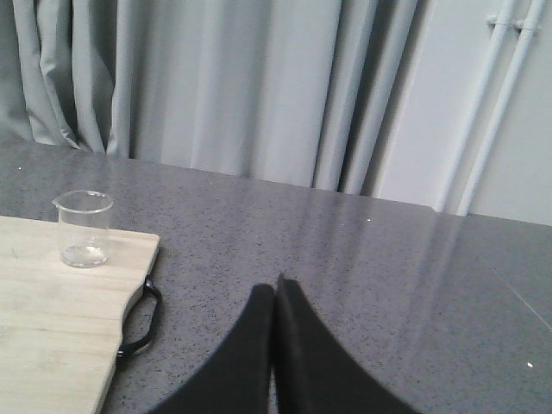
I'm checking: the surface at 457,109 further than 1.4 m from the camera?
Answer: No
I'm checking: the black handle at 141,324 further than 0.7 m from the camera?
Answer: No
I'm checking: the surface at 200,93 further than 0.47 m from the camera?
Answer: Yes
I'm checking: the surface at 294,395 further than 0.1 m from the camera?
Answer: No
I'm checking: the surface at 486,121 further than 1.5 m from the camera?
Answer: No
